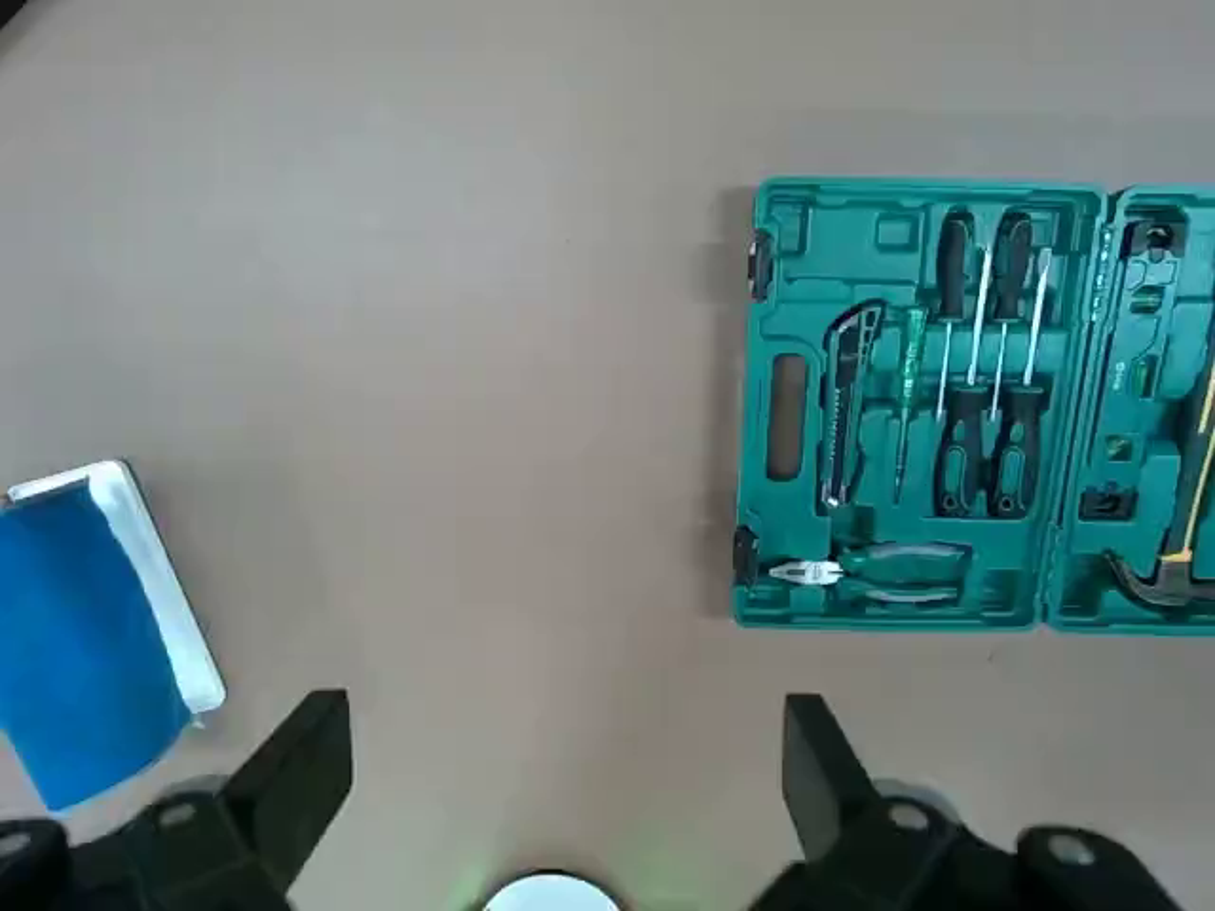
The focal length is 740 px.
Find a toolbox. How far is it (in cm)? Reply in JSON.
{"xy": [980, 380], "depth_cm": 56.7}
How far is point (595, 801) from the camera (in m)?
0.69
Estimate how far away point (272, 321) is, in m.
0.59
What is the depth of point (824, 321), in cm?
56.1
